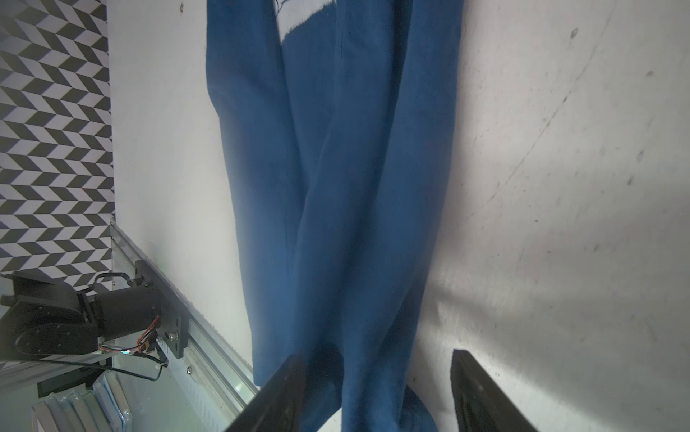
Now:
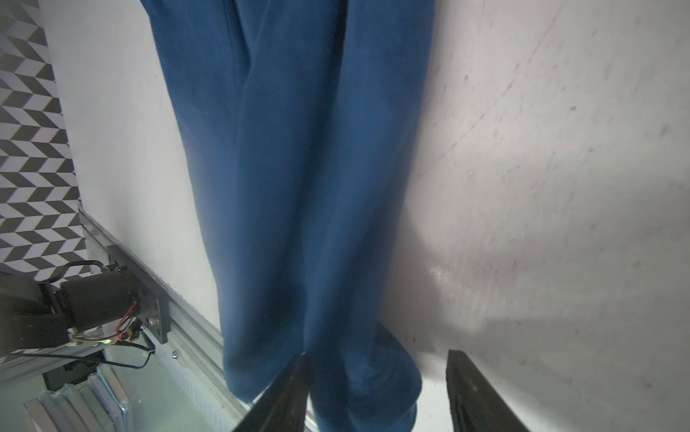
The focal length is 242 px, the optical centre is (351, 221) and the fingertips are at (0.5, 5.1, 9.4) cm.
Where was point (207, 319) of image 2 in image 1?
[226, 340]
